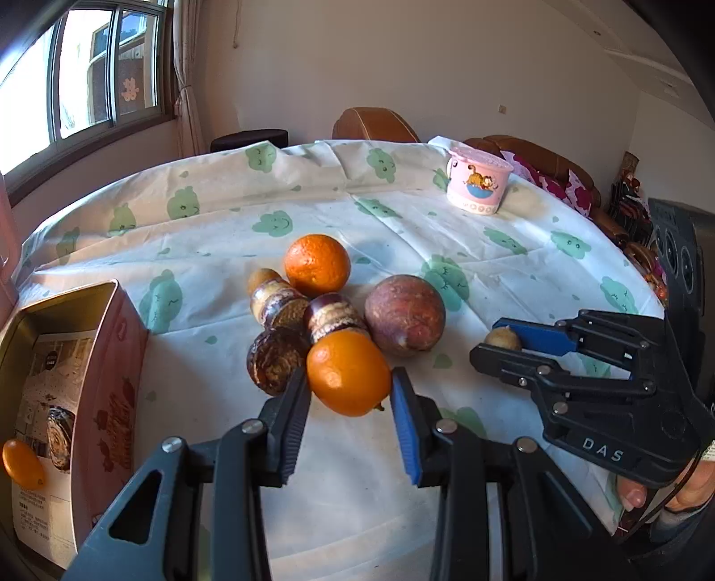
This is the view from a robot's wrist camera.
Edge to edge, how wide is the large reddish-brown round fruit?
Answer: 45 mm.
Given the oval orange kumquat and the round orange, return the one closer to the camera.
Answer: The oval orange kumquat.
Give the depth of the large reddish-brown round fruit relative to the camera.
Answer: 140 mm.
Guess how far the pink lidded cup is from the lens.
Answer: 320 mm.
